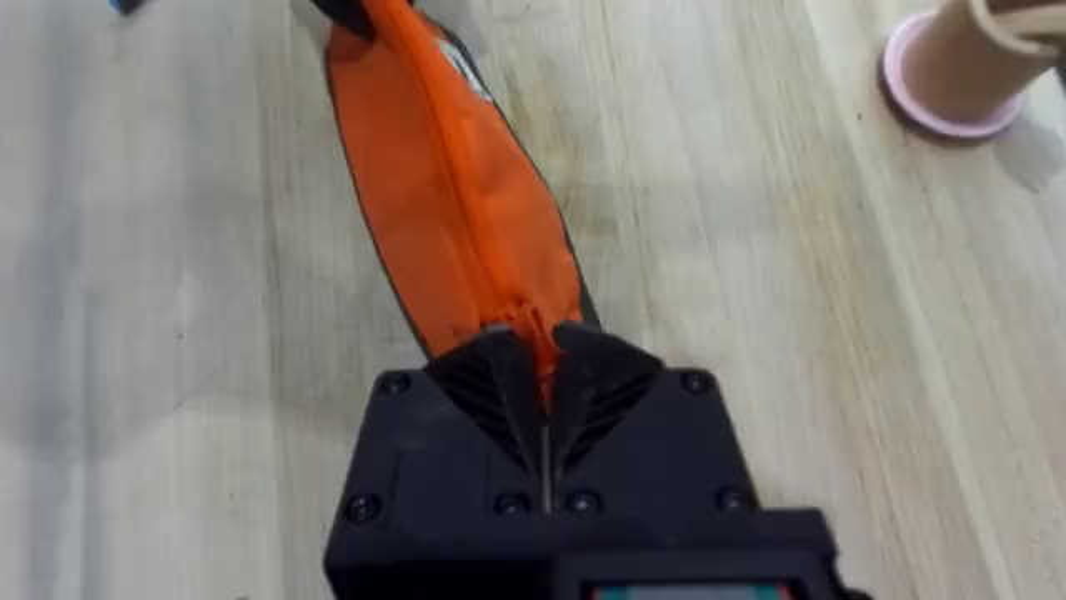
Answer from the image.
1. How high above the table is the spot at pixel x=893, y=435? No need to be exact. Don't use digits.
Zero centimetres
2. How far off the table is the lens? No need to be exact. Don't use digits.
Thirty centimetres
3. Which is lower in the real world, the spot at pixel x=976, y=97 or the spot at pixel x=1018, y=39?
The spot at pixel x=976, y=97
